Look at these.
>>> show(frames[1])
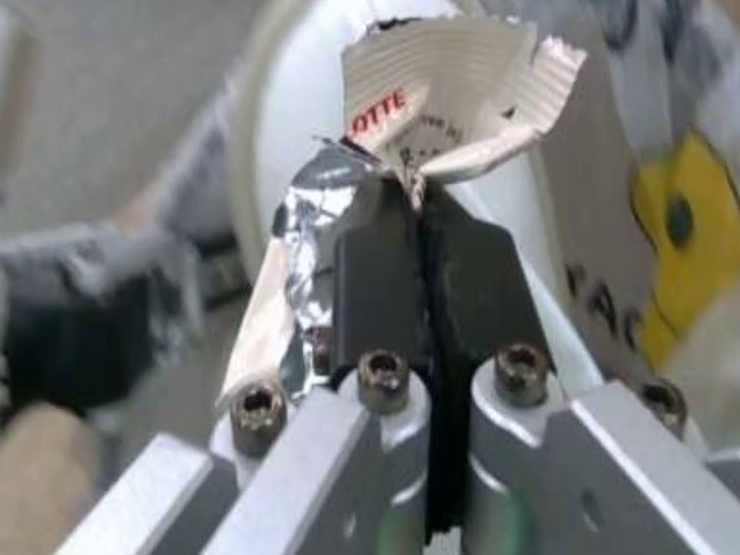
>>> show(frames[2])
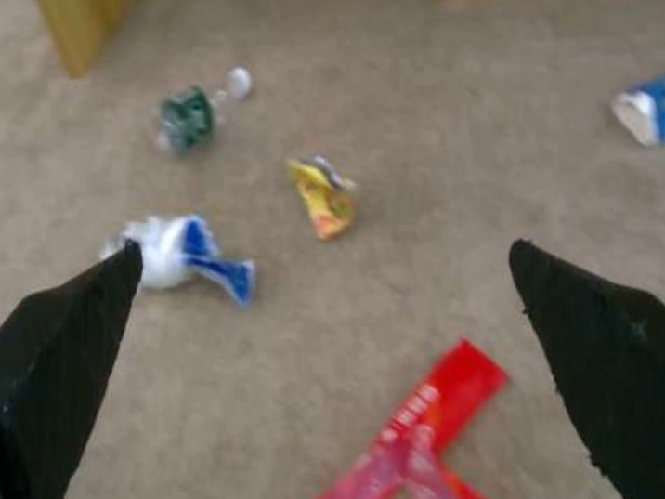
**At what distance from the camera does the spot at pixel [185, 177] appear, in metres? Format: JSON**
{"value_m": 0.617}

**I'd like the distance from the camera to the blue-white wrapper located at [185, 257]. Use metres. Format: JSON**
{"value_m": 0.489}

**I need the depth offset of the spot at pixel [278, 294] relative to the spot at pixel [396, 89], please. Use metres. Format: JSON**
{"value_m": -0.160}

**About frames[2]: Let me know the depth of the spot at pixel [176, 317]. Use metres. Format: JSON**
{"value_m": 0.503}

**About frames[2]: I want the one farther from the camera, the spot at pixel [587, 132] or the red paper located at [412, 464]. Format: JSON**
{"value": "spot at pixel [587, 132]"}

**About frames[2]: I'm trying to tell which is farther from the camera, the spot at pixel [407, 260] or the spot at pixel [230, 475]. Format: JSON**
{"value": "spot at pixel [407, 260]"}

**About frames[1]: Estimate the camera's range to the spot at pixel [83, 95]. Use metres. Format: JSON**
{"value_m": 1.116}

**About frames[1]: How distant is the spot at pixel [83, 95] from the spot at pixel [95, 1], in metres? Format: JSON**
{"value_m": 0.362}

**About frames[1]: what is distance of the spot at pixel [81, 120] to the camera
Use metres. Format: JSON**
{"value_m": 1.058}

